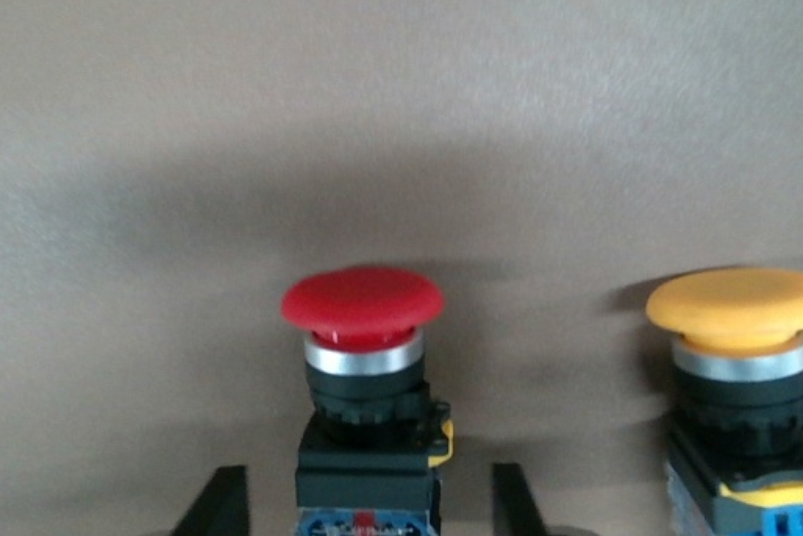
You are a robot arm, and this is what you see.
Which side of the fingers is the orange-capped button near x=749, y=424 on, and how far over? Should be 0.086m to the right.
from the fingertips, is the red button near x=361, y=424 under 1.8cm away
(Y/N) N
